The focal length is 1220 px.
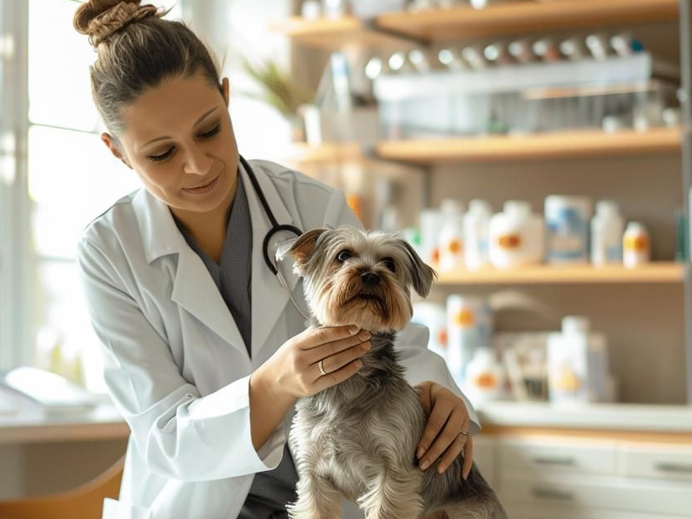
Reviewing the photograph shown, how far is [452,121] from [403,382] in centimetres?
280

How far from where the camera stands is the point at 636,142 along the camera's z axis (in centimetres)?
386

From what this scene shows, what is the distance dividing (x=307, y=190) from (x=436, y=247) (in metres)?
2.29

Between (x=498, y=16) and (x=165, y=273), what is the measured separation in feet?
8.43

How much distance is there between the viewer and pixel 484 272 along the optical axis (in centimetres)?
403

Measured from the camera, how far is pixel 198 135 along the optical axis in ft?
5.56

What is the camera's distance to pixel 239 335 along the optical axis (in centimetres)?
181

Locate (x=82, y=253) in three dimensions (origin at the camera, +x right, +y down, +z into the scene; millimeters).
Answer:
(-397, -9, 1820)

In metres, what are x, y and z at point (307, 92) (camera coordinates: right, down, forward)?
(-0.14, -0.60, 4.40)

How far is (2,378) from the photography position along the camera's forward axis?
11.1 ft

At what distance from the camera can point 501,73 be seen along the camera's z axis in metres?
4.05

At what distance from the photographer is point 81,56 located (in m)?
4.26

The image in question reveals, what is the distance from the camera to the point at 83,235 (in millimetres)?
1811

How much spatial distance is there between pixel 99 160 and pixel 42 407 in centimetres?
129

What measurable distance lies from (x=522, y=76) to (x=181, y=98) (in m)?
2.51

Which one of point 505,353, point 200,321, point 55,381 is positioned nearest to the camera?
point 200,321

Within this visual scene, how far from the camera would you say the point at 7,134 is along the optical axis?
3964 mm

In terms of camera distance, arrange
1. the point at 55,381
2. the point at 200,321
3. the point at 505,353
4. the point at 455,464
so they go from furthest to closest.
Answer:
the point at 505,353 → the point at 55,381 → the point at 200,321 → the point at 455,464

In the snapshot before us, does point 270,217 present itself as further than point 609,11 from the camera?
No

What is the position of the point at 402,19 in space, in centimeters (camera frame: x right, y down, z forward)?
(19, -82, 422)

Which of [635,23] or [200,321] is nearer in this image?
[200,321]

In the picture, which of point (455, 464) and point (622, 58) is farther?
point (622, 58)

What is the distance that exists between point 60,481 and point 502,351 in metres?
1.56
